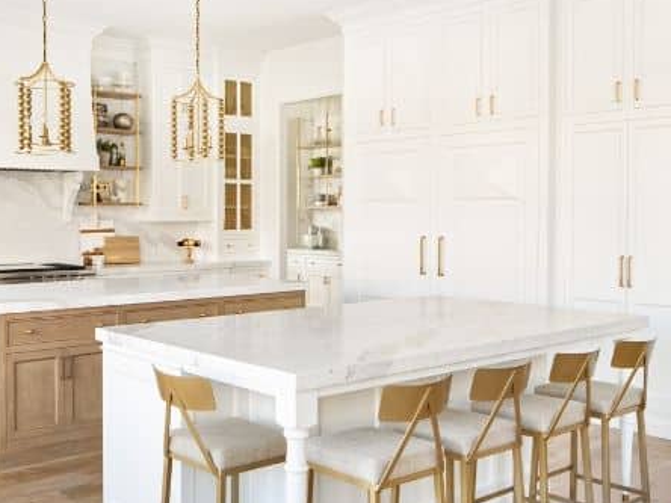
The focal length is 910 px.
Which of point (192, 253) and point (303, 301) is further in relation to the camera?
point (192, 253)

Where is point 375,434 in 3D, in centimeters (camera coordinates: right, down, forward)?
(13, 59, 297)

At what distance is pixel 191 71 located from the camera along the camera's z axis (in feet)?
26.9

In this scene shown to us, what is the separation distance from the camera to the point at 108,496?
3.56 meters

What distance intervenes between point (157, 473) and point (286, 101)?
5.82 metres

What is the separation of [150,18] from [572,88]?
10.9 ft

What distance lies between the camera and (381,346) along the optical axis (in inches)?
123

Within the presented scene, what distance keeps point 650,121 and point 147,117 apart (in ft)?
14.0

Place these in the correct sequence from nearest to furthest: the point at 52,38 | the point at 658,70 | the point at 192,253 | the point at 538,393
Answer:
1. the point at 538,393
2. the point at 658,70
3. the point at 52,38
4. the point at 192,253

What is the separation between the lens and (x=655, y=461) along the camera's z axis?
498cm

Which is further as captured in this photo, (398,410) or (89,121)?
(89,121)

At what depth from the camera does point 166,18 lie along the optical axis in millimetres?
7257

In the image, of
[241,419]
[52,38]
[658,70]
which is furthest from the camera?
[52,38]

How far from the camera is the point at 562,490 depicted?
4406mm

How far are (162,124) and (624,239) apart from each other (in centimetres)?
414

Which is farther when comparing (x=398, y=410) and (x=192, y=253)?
(x=192, y=253)

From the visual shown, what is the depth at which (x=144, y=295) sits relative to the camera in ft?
16.3

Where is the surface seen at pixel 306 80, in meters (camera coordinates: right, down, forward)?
(-0.28, -1.56, 8.43)

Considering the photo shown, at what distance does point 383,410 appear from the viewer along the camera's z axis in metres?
2.67

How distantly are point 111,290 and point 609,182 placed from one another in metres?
3.06

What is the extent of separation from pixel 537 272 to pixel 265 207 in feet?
11.4

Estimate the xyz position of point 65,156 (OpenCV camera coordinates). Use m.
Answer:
(-2.15, -0.76, 7.11)

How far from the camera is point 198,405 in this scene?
109 inches
